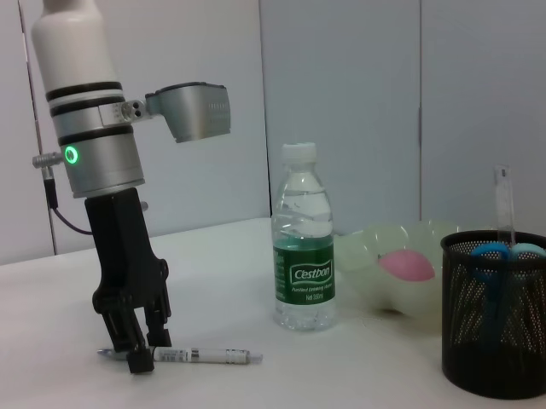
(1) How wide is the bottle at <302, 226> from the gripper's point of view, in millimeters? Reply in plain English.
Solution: To fit around the bottle at <302, 226>, the fingers should spread 56mm.
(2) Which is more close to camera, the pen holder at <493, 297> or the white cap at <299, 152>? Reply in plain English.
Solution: Looking at the pen holder at <493, 297> and the white cap at <299, 152>, the camera sits closer to the pen holder.
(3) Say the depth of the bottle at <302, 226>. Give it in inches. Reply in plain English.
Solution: The bottle at <302, 226> sits 18.6in from the camera.
